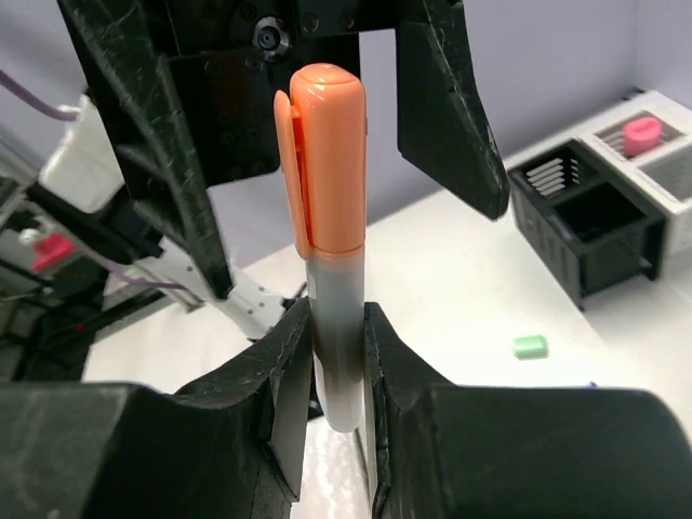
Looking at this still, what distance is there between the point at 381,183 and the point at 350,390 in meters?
0.738

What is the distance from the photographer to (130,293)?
3.521 feet

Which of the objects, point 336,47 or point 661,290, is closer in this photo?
point 336,47

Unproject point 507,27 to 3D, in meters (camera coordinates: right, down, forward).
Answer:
(0.254, -0.382, 0.700)

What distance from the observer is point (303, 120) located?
0.294 feet

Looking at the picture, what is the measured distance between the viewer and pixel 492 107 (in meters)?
0.796

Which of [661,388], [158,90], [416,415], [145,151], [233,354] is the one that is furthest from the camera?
[233,354]

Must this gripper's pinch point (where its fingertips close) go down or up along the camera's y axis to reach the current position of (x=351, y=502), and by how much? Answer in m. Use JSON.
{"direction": "down", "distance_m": 0.299}

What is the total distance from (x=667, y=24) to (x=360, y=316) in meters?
0.851

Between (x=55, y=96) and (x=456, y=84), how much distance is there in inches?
27.24

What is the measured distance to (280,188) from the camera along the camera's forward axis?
2.696ft

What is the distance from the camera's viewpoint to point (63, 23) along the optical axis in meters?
0.560

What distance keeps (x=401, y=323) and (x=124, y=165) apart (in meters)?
0.579

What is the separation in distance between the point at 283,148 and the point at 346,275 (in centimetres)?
3.7

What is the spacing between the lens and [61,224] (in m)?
0.431

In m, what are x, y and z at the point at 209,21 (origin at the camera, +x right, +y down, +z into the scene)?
(-0.053, -0.085, 0.152)

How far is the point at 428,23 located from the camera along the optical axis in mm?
145

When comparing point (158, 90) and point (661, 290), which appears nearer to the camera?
point (158, 90)

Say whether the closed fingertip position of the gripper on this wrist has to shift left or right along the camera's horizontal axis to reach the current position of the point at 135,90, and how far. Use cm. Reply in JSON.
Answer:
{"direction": "left", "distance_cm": 5.4}

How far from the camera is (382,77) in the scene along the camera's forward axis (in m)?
0.710

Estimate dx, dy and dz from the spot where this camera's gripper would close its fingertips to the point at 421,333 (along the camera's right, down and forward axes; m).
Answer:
(0.108, 0.101, 0.514)

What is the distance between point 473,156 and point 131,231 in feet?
1.382

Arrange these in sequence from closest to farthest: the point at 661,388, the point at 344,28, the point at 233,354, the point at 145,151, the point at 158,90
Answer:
1. the point at 158,90
2. the point at 145,151
3. the point at 344,28
4. the point at 661,388
5. the point at 233,354

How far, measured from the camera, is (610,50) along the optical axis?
0.768m

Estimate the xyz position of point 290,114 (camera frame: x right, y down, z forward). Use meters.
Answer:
(-0.014, -0.030, 0.091)

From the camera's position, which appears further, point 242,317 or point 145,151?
point 242,317

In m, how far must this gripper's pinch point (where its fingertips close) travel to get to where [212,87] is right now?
0.096
